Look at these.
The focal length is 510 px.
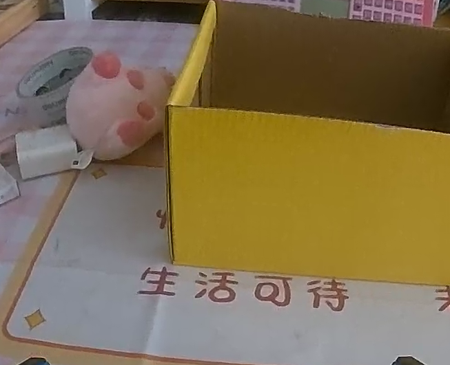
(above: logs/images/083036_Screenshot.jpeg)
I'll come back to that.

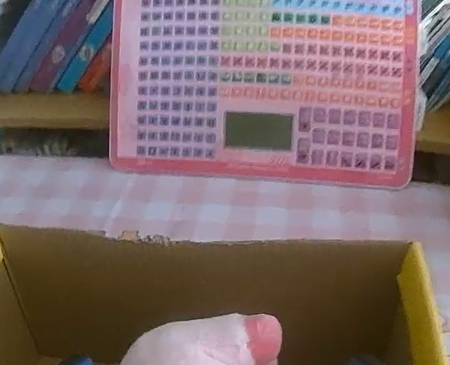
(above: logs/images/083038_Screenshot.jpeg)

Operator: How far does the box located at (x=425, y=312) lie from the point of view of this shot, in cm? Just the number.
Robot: 21.6
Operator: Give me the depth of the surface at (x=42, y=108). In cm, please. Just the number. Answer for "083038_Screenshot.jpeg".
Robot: 62.0
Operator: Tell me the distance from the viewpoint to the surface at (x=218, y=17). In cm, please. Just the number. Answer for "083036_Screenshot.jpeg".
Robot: 45.4
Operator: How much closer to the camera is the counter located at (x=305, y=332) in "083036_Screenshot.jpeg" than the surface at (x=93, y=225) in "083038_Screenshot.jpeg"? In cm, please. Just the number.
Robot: 16.9
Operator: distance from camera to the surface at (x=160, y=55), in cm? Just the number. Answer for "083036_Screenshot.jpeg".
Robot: 63.9
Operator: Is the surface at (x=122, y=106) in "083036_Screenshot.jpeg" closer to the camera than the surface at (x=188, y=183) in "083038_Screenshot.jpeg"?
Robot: Yes.
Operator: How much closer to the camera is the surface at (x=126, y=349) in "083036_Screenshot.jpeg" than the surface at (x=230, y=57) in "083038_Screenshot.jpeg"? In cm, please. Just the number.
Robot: 23.2
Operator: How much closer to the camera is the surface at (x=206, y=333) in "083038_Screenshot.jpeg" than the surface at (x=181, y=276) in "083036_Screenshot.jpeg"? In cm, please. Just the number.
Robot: 12.6
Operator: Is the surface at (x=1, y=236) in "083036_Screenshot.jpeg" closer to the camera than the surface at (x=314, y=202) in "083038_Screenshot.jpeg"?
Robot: Yes.
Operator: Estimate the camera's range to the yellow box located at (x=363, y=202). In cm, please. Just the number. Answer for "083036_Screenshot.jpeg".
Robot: 30.0
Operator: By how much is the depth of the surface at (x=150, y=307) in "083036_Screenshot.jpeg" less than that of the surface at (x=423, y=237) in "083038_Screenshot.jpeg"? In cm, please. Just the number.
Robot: 13.2
